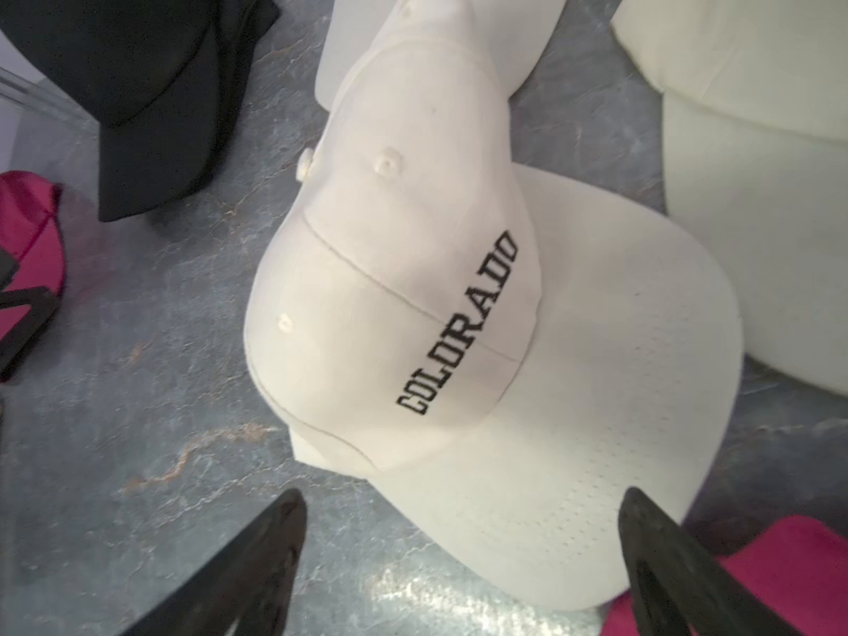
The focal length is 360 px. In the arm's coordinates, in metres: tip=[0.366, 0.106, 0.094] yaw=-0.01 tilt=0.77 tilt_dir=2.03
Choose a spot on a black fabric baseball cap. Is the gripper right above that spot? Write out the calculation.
Black fabric baseball cap: at (150, 62)
Where the gripper would land: (528, 459)
Error right in the image: about -0.274 m
Error up in the image: about 0.258 m
Image right, in the arm's axes = (cos(yaw), sin(yaw)) = (cos(-0.01), sin(-0.01)) = (1.000, -0.010)
Image up, in the arm's axes = (-sin(yaw), cos(yaw)) = (0.010, 1.000)
Move = error right * image right + error up * image up = -0.274 * (1.000, -0.010) + 0.258 * (0.010, 1.000) = (-0.271, 0.261) m
Target = tip + move = (0.366, 0.106) + (-0.271, 0.261) = (0.095, 0.367) m
Length of the move = sqrt((-0.271)^2 + 0.261^2) = 0.376 m
Lined up (within 0.02 m)? 0.376 >= 0.02, so no
